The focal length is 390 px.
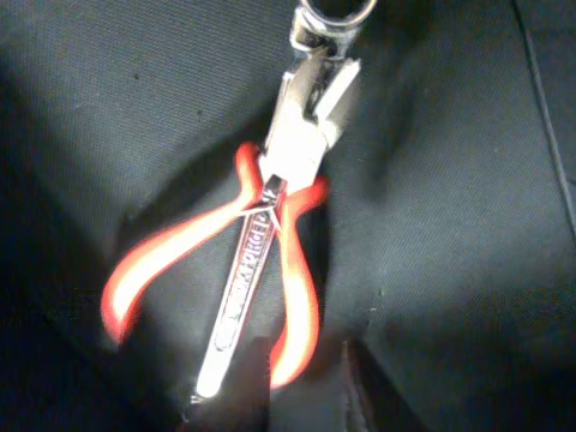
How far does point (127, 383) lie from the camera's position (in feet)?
0.518

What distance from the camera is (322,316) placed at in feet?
0.446

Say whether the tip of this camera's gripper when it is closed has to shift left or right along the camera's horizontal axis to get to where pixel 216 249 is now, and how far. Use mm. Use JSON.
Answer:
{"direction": "left", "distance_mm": 27}

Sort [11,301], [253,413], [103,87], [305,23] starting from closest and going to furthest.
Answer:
[253,413] < [305,23] < [103,87] < [11,301]

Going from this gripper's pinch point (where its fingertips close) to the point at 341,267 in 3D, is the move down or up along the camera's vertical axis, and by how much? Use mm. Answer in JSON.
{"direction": "up", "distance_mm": 18}

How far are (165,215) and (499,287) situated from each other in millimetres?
111

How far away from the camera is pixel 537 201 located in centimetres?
11.1

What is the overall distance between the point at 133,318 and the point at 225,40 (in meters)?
0.100

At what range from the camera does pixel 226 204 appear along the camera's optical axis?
12.2 centimetres

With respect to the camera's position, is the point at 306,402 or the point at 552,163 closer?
the point at 552,163

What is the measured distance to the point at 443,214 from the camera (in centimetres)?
11.6

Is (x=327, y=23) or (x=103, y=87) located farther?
(x=103, y=87)

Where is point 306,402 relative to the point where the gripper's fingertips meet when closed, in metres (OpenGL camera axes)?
(0.003, -0.040, -0.059)

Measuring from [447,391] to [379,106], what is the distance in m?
0.111

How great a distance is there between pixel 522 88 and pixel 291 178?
65mm

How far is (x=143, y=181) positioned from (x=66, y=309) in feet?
0.203

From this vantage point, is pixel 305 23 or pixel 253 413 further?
pixel 305 23

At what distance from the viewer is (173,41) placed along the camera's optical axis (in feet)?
0.338

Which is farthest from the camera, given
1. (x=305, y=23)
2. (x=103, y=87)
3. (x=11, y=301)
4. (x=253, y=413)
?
(x=11, y=301)

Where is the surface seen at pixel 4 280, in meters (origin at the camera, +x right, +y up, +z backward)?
(-0.098, -0.022, -0.139)

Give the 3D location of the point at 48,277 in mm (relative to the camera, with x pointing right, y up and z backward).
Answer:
(-83, -22, -139)

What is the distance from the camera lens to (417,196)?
11.4cm

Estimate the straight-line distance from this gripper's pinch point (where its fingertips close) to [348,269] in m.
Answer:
0.040

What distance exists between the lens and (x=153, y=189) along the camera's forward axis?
12.2 centimetres

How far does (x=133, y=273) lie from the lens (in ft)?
0.410

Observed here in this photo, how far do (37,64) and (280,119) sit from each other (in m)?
0.070

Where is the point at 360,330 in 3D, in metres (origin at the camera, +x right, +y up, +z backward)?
(0.026, -0.041, -0.137)
